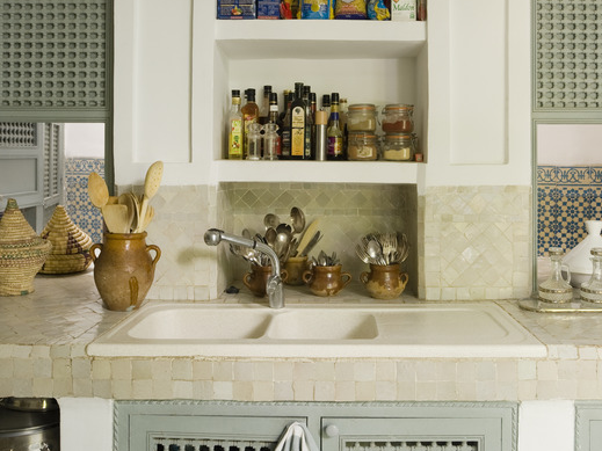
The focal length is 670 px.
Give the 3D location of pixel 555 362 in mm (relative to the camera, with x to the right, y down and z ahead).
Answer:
(714, 385, 1853)

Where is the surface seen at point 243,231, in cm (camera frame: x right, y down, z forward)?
(-25, 3, 291)

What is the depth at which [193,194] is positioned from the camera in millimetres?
2530

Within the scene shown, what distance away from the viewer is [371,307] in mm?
2426

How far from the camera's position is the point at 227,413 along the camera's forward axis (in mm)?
1896

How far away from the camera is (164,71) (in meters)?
2.54

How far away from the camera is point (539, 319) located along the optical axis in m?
2.22

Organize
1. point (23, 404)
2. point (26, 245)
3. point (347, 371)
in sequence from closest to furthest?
point (347, 371)
point (23, 404)
point (26, 245)

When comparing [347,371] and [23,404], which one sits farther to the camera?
[23,404]

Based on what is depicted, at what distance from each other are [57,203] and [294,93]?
73.2 inches

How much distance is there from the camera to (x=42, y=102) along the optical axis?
264 cm

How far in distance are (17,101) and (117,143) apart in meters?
0.46

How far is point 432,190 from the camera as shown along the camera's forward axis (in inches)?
99.5

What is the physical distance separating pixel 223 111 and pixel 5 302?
112cm

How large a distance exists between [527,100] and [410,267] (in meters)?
0.83

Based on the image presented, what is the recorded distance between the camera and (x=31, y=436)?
81.3 inches

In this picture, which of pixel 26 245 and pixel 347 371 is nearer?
pixel 347 371

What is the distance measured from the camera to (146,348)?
191cm

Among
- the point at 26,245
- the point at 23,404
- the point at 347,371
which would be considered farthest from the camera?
the point at 26,245

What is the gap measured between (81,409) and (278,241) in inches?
43.4

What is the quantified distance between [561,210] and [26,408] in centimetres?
322

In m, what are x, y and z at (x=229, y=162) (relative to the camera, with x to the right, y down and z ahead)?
(-0.28, -0.24, 2.58)

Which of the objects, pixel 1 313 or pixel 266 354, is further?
pixel 1 313
